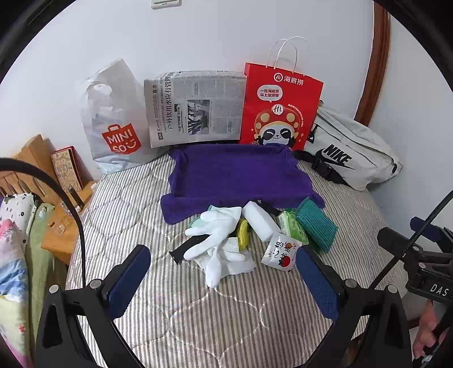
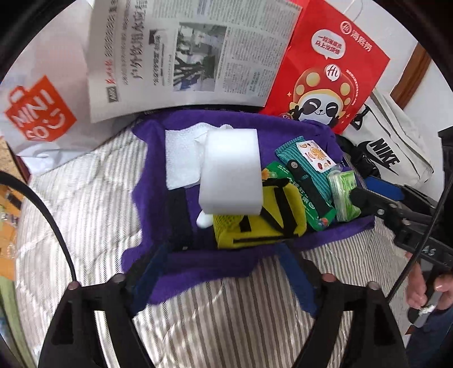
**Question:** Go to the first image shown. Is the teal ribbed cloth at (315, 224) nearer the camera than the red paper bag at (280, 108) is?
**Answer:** Yes.

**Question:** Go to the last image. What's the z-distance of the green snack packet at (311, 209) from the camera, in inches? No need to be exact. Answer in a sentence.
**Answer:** The camera is 8 in from the green snack packet at (311, 209).

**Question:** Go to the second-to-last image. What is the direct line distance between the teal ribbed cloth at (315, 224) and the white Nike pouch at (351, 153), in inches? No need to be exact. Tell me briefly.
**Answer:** Around 12 in, point to point.

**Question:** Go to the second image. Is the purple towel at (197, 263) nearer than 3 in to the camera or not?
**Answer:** No.

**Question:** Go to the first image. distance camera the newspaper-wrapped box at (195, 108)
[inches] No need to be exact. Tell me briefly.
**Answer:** Close to 17 in.

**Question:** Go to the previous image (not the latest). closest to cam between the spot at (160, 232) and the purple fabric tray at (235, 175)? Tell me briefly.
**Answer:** the spot at (160, 232)

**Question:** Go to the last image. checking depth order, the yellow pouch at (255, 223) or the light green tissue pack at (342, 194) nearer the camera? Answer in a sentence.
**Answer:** The nearer one is the yellow pouch.

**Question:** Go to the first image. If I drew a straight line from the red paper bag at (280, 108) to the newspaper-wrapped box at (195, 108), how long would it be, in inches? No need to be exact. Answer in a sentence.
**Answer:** That's roughly 9 in.

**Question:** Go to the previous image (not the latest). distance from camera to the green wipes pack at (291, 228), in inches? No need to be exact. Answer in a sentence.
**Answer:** The depth is 12 in.

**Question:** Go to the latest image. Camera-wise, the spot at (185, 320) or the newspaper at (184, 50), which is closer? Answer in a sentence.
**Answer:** Pretty sure it's the spot at (185, 320).

